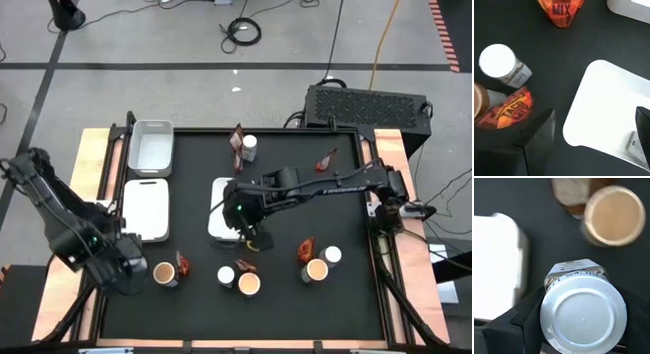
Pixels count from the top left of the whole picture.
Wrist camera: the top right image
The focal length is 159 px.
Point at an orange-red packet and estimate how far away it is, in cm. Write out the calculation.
Pixel: (508, 112)
Edges: (487, 128), (532, 98)
Size in pixels = √((532 − 487)² + (128 − 98)²) = 54 px
Physical size ≈ 7.5 cm
Depth = focal length × physical size ÷ size in pixels = 159 × 7.5 ÷ 54 = 22.1 cm
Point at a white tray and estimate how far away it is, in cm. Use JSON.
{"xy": [614, 107], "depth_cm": 31.6}
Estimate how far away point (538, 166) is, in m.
0.08
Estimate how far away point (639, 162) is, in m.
0.26
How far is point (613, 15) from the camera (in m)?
0.34
